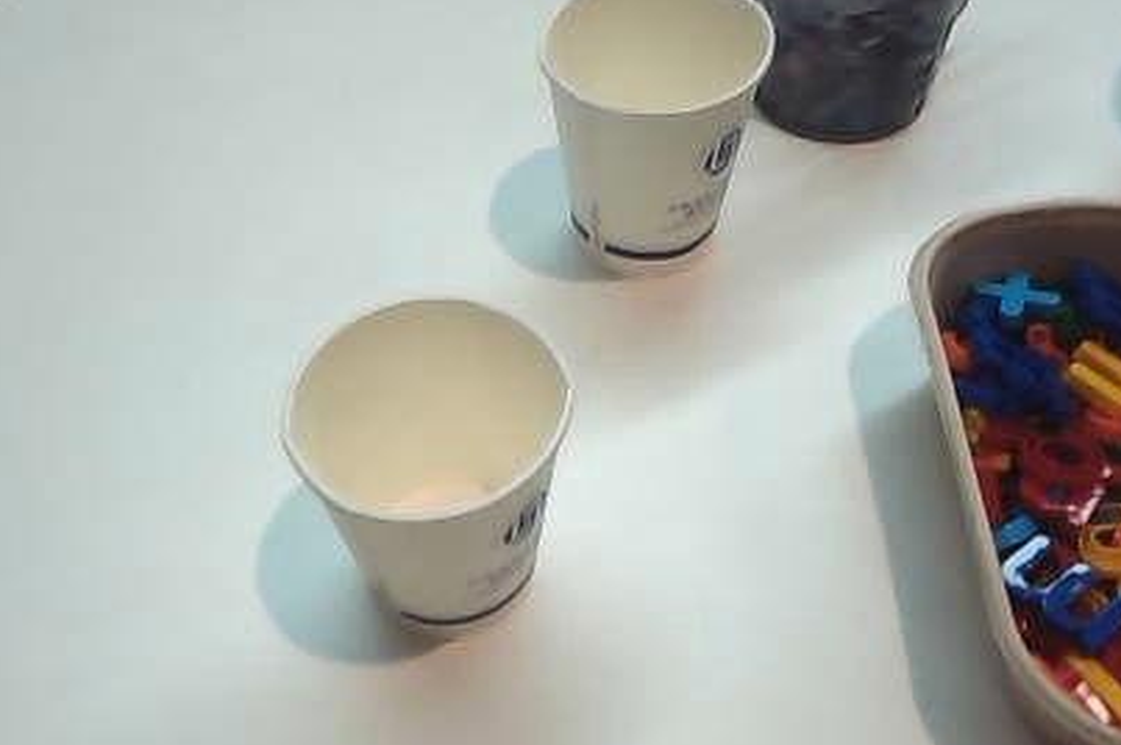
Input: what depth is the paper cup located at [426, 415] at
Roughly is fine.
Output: 37 centimetres
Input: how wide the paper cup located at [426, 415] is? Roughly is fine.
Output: 7 centimetres
